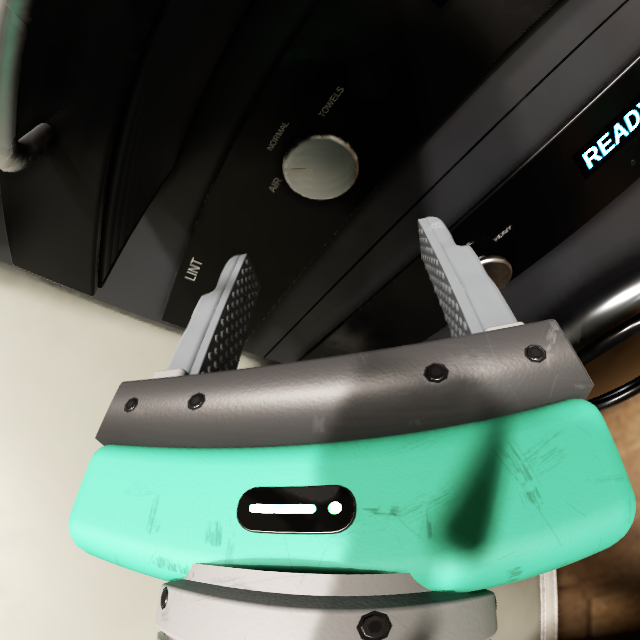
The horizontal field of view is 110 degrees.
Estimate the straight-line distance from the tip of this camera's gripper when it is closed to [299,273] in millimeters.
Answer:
166

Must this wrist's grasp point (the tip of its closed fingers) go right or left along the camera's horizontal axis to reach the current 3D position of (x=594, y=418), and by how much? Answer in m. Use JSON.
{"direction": "right", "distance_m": 0.039}

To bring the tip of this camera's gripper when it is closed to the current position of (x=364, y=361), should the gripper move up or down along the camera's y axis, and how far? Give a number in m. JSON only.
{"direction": "down", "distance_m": 0.039}

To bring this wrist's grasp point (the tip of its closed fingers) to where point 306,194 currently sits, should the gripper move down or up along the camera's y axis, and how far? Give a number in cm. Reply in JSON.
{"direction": "up", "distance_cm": 5.7}

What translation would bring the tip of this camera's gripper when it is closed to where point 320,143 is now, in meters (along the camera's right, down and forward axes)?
(-0.006, -0.081, 0.040)

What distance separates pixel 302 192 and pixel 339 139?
0.05 m

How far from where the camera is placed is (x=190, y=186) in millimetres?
239

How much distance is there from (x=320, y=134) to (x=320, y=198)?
0.05 meters

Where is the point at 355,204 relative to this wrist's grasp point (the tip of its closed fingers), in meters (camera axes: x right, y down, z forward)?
(0.021, -0.061, 0.101)

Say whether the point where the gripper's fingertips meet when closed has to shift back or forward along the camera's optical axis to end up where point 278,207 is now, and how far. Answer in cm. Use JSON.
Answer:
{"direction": "forward", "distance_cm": 10.3}

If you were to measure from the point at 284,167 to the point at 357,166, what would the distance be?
4.9 cm

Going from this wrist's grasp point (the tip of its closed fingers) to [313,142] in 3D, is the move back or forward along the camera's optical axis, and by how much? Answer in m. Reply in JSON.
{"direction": "forward", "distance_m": 0.040}

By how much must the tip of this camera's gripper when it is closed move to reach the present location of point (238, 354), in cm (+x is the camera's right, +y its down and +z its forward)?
(-3.8, 4.4, -2.4)

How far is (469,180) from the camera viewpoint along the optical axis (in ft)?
0.76

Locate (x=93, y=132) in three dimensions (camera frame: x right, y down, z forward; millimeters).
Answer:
(-74, -61, 79)

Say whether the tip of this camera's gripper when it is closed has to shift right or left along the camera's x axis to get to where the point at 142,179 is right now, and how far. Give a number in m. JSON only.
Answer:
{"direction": "left", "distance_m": 0.099}

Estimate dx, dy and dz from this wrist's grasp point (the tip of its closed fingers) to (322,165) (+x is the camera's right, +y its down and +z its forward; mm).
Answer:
(-5, -71, 53)

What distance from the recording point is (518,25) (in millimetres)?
123

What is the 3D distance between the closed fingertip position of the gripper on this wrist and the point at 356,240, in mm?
146

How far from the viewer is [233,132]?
20.5 cm
